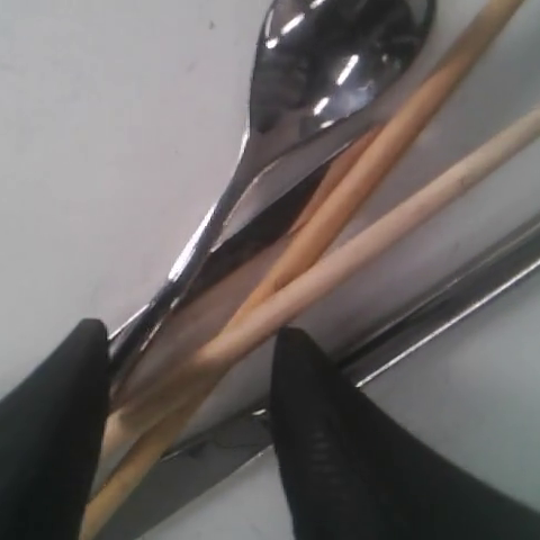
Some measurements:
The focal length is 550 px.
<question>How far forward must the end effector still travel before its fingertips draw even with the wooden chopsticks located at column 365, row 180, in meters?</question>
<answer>Around 0.010 m forward.</answer>
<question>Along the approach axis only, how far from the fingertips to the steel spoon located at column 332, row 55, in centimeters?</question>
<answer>1.6 cm more.</answer>
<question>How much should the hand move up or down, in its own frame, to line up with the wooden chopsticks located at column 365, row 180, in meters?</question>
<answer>It's 0.045 m up in the gripper's frame.</answer>
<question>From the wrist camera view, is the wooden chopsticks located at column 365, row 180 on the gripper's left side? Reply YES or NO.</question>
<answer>NO</answer>
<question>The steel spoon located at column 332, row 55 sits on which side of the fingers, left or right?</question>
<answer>Right, as far as I can tell.</answer>
